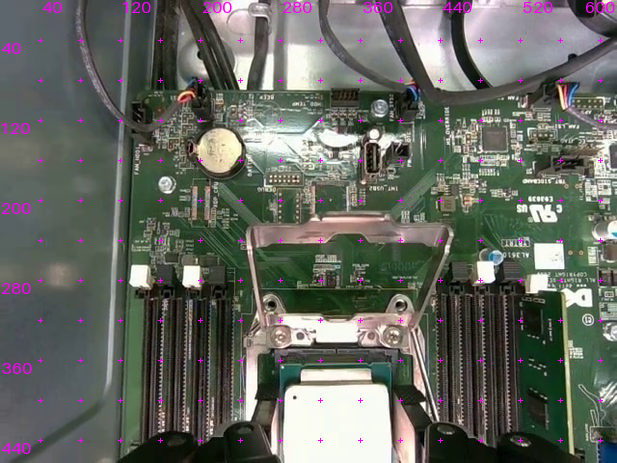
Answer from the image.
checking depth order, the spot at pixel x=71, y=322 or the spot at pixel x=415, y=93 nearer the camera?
The spot at pixel x=71, y=322

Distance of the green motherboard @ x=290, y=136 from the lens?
~17.1 centimeters

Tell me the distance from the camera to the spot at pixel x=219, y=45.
~18.5 centimeters

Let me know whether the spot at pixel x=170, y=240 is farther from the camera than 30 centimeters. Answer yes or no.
No

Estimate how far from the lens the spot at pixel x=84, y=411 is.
~13.8 centimeters

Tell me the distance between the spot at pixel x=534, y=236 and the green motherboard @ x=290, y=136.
~11.7 centimeters

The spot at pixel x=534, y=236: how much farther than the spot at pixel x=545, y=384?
~2.7 centimeters

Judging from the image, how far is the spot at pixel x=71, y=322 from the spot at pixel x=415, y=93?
~15.4 centimeters

